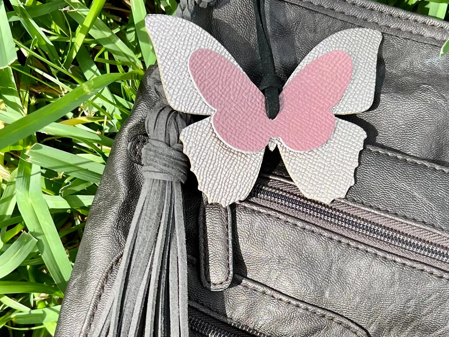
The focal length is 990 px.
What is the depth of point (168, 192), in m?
0.368
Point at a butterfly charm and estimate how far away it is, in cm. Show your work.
Position in the image: (249, 120)
Endpoints: (163, 89), (363, 132)
Size in the image = sqrt((363 - 163)^2 + (132 - 89)^2) = 205 px
Actual size: about 7.7 cm
Distance from the camera = focal length * actual size / size in the image = 990 * 7.7 / 205 = 37.2 cm
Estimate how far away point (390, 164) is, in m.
0.384
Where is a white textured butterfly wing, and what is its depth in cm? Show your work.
Position in the image: (185, 97)
Endpoints: (164, 15), (234, 201)
Size in the image = sqrt((234 - 164)^2 + (201 - 15)^2) = 199 px
Actual size: about 7.3 cm
Distance from the camera = focal length * actual size / size in the image = 990 * 7.3 / 199 = 36.3 cm
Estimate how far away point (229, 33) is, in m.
0.391
